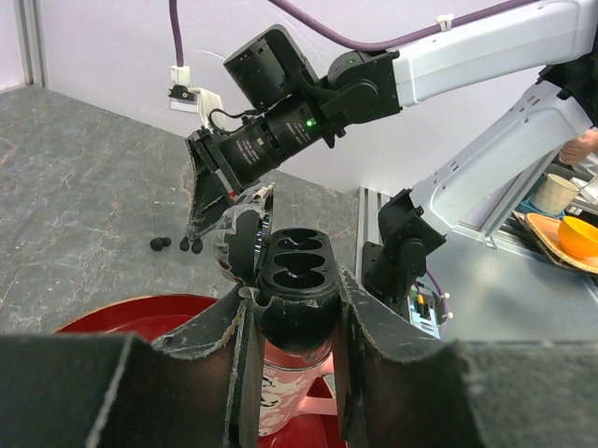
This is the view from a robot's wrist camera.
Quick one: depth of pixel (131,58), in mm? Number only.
719
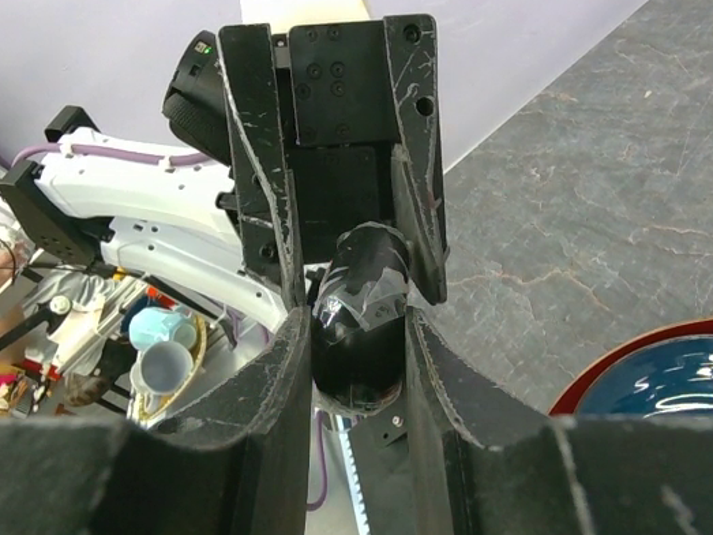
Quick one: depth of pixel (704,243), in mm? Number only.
448
